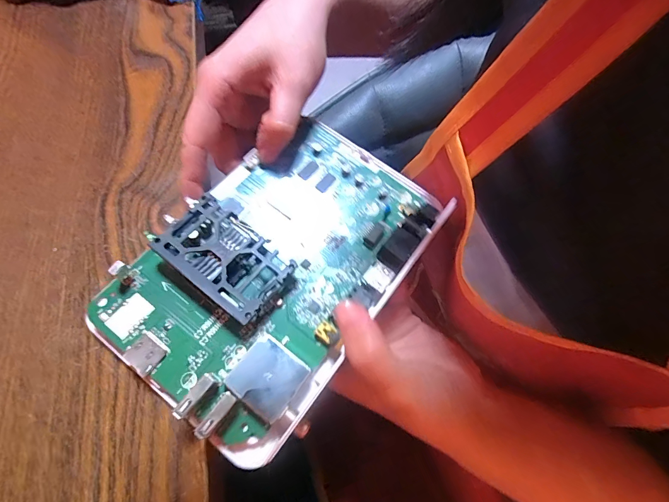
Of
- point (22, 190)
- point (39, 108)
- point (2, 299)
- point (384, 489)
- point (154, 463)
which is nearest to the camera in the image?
point (154, 463)

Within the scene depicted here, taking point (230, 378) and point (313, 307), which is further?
point (313, 307)

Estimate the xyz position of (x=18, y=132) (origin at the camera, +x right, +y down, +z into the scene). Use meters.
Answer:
(-0.207, -0.078, 0.231)

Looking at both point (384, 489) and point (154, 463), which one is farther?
point (384, 489)

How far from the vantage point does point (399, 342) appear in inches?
8.27

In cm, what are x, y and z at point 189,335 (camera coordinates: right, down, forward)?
(-7.1, 4.1, 17.1)

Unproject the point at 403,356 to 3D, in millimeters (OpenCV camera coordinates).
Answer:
(40, 61, 203)

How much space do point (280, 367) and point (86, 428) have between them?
93 mm

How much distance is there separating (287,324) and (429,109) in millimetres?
438

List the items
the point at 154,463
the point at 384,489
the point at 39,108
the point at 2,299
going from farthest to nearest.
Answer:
the point at 384,489, the point at 39,108, the point at 2,299, the point at 154,463

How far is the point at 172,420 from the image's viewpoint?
16.5 centimetres

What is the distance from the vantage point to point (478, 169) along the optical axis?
18.5 cm

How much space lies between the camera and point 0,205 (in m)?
0.21

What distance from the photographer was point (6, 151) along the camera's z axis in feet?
0.74

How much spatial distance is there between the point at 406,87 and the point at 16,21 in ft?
1.36

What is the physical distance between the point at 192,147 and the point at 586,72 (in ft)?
0.60

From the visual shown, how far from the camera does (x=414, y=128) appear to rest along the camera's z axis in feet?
1.69

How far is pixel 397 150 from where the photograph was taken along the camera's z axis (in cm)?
52.5

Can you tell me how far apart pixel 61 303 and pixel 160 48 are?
0.698ft

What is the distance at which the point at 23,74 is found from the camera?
255mm

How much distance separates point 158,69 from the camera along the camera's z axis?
0.882ft

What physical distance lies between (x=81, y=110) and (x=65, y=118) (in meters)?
0.01

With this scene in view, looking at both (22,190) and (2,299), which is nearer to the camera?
(2,299)
